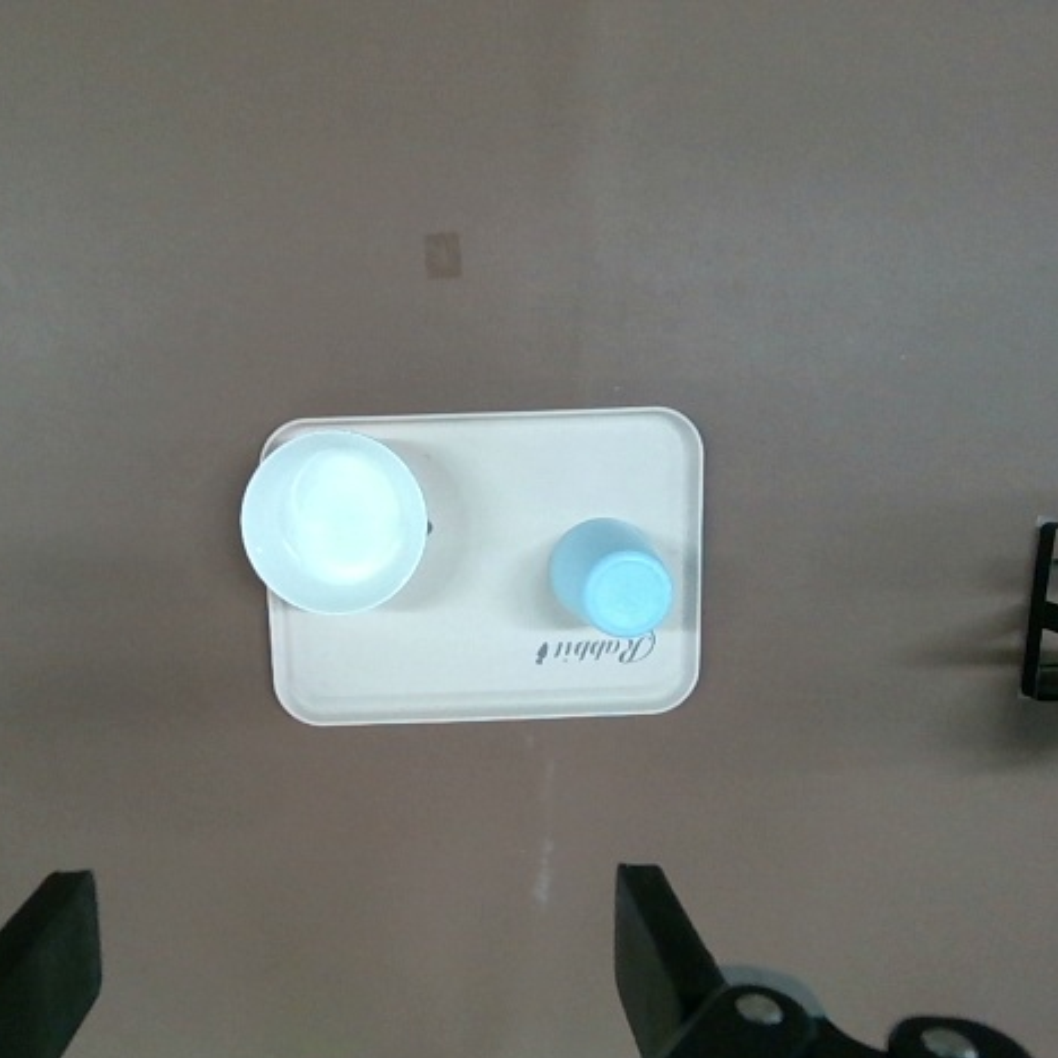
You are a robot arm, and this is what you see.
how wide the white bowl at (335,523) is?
12.1 centimetres.
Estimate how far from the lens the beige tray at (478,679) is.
63.4 centimetres.
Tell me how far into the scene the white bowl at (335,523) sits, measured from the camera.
59.7 centimetres.
